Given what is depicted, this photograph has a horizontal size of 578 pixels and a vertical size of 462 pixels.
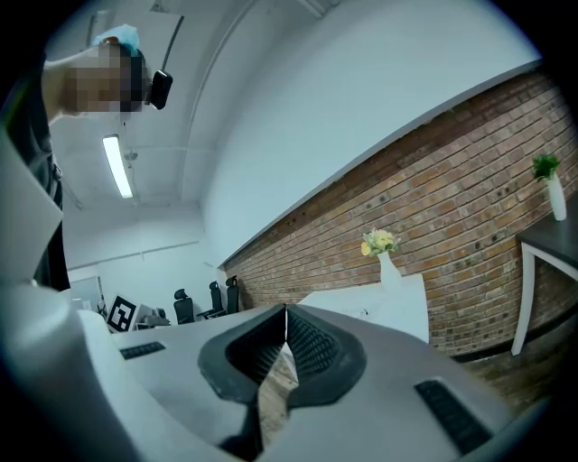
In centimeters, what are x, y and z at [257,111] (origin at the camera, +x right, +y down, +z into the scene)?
(-29.1, -113.4, 100.7)

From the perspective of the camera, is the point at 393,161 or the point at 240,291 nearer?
the point at 393,161

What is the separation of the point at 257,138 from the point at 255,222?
774 millimetres

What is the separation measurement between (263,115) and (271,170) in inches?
21.53

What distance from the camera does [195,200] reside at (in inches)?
109.73

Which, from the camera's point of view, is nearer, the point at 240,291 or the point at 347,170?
the point at 347,170

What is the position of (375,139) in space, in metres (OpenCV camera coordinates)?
(0.396, -0.431, 0.494)

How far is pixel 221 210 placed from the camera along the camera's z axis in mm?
1856

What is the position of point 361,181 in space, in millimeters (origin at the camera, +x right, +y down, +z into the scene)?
(414, -292, 699)

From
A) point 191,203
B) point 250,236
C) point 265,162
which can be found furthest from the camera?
point 191,203

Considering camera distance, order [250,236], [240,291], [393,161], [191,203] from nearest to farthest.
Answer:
[393,161], [250,236], [240,291], [191,203]

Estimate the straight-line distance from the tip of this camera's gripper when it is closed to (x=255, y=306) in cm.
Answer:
215.7

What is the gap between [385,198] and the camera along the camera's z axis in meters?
0.627

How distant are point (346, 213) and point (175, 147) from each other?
7.749 feet

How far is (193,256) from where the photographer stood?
7.948 feet

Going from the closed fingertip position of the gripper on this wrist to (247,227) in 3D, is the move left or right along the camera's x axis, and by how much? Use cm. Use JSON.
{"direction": "left", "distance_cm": 43.7}

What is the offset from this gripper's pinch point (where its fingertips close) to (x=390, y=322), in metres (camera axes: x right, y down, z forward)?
(0.355, 0.256, 0.247)

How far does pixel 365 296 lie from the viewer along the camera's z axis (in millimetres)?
634

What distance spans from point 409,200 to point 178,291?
313.2 cm

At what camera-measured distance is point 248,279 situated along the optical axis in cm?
189.3

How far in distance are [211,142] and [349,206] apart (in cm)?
212.7

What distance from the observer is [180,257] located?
225.0 cm

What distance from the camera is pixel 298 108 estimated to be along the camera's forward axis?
2.395 feet

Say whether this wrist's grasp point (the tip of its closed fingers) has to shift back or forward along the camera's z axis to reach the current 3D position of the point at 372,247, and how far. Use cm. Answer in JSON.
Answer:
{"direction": "forward", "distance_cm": 45.7}

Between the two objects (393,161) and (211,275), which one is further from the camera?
(211,275)

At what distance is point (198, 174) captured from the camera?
212.3cm

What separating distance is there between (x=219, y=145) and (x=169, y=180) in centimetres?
122.9
